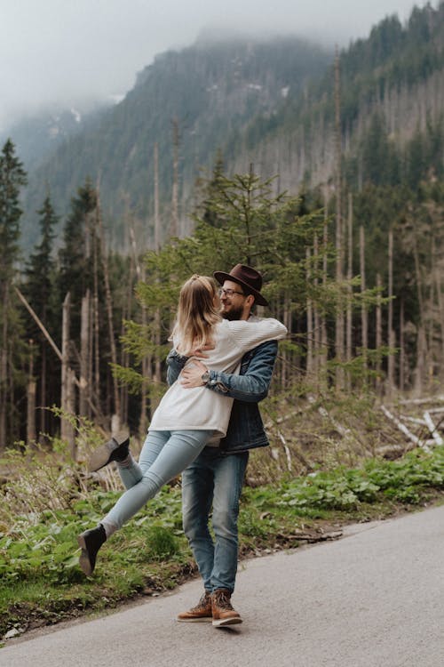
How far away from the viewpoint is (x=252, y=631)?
4.05 m

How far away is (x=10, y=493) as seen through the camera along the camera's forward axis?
8180mm

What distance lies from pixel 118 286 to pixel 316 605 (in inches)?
1999

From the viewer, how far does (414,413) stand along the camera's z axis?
16.7m

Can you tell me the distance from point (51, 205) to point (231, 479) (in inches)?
1851

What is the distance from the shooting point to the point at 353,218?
63.7m

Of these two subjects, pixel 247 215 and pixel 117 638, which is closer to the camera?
pixel 117 638

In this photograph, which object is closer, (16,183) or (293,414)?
(293,414)

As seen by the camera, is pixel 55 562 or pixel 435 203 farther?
pixel 435 203

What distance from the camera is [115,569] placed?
5.57 meters

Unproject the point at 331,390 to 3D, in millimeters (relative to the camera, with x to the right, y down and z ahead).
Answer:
(1704, 890, 10727)

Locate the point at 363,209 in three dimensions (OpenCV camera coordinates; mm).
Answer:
(14503, -12684, 70688)

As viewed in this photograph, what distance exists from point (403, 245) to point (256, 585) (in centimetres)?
4536

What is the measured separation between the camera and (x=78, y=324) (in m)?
42.8

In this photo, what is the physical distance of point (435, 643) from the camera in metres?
3.72

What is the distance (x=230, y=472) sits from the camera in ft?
13.8

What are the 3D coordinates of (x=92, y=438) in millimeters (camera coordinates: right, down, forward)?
(-1673, 1362, 8938)

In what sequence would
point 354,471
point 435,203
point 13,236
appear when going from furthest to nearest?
1. point 435,203
2. point 13,236
3. point 354,471

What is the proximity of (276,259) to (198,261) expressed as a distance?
1.22 m

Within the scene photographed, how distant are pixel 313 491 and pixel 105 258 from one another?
31651mm

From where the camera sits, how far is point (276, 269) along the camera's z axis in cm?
1039

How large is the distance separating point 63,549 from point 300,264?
5.88 m

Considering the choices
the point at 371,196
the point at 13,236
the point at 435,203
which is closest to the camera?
the point at 13,236
